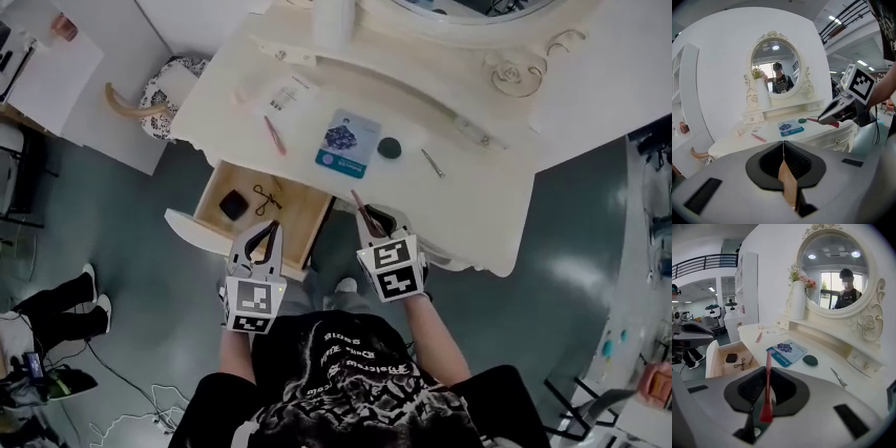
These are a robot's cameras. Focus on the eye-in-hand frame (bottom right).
[request] Now find how far the slim red stick seen at <766, 377> is from the spot at <783, 342>. Roughly is fine. Spell it out.
[reply] two hundred thirty-seven millimetres
[request] Under 70 millimetres from the camera, the slim red stick seen at <766, 377>?
[reply] no
[request] Let me check the distance from the spot at <782, 376> to the spot at <818, 340>. Roughly is fine. Spell it out.
[reply] three hundred seventy-nine millimetres
[request] Depth-wise, how much farther is the spot at <778, 328> than the spot at <818, 340>? Roughly is fine. Spell it out.
[reply] one hundred nine millimetres
[request] From the camera, how far is the spot at <783, 342>? Roughly is fine. Spell it out.
[reply] three hundred twenty-eight millimetres
